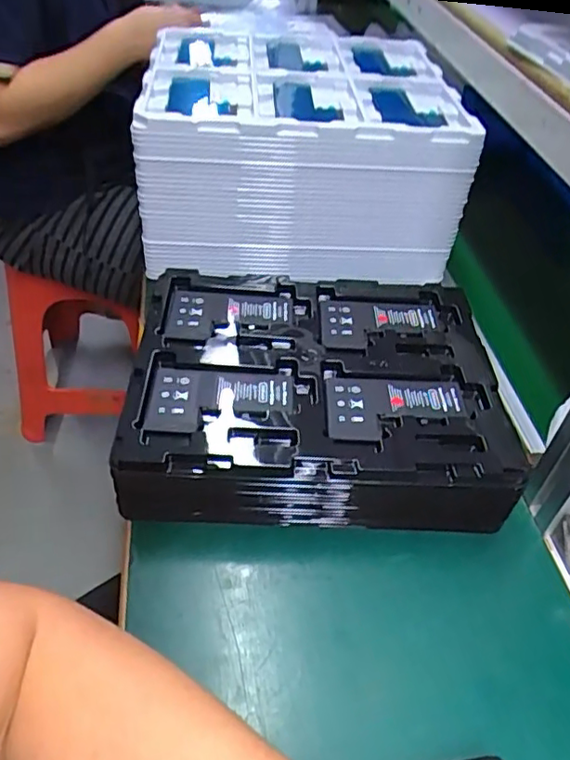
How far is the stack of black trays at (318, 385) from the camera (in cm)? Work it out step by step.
Opposite edges: (110, 448), (529, 464)
Real size ≈ 34.0 cm
Size in pixels = √((529 - 110)² + (464 - 448)²) = 419 px
Focal length ≈ 590 px
Distance = focal length · real size / size in pixels = 590 · 34.0 / 419 = 47.9 cm
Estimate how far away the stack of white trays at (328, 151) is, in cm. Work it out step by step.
Opposite edges: (133, 151), (482, 151)
Real size ≈ 39.9 cm
Size in pixels = 482 - 133 = 349 px
Distance = focal length · real size / size in pixels = 590 · 39.9 / 349 = 67.5 cm
